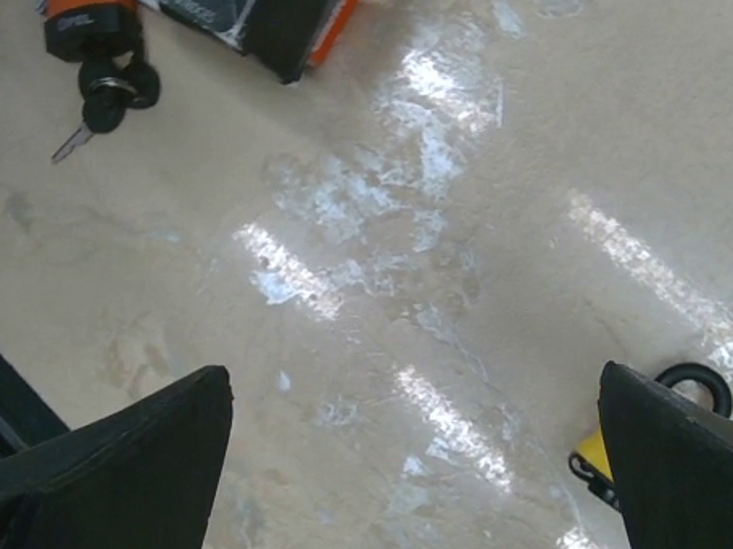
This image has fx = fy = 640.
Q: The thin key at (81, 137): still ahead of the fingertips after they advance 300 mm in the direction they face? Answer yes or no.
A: No
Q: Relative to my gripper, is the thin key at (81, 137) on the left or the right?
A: Left
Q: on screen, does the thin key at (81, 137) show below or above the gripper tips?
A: Above
